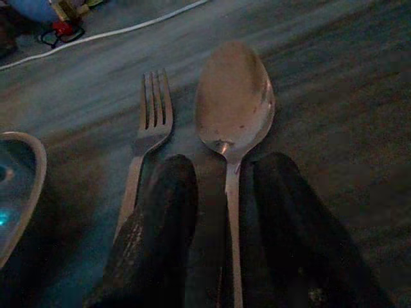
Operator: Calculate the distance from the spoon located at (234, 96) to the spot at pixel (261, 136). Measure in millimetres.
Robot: About 25 millimetres.
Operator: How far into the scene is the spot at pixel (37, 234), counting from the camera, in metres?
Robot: About 0.114 metres from the camera.
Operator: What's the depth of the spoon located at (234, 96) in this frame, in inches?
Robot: I'd say 5.1 inches.
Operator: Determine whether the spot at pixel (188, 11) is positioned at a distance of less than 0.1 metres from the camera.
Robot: no
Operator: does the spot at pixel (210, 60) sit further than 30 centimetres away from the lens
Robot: no
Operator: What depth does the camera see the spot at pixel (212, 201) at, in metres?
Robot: 0.108 metres or so.
